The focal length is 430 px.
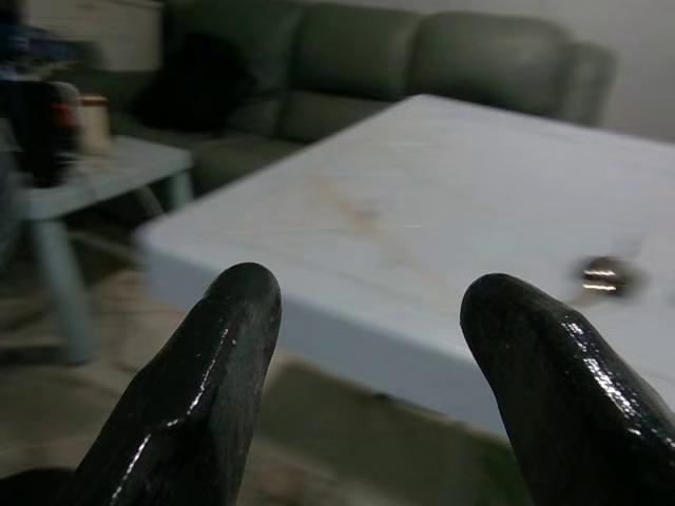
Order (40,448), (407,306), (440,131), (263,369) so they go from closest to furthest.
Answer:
(263,369), (407,306), (440,131), (40,448)

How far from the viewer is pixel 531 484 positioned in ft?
0.238

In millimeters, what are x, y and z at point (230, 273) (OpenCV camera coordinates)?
(-25, 5, 96)

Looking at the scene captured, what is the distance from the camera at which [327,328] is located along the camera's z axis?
24.6 cm

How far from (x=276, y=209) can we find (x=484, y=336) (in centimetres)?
27.3

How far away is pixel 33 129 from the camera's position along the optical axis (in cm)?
88.8

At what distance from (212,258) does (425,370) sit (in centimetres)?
14.3

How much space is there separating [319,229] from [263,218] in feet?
0.144

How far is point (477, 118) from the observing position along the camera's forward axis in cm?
79.1

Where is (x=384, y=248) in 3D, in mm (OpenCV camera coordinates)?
(30, -3, 308)

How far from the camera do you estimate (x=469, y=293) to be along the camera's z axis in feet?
0.337

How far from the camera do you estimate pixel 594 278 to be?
11.30 inches

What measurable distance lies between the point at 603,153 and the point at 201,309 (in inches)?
30.61

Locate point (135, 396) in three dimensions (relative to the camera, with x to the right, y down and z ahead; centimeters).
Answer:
(-2.9, 2.0, 6.0)

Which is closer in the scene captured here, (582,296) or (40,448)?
(582,296)

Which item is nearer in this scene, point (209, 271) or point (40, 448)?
point (209, 271)

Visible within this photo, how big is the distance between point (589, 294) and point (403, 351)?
0.138m

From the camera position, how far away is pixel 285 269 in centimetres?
26.7

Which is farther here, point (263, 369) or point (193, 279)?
point (193, 279)

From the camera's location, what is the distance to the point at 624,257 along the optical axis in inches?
13.09

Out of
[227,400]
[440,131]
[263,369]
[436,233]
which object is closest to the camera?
[227,400]

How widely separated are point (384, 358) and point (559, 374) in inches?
6.93

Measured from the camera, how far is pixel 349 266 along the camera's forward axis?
11.08 inches
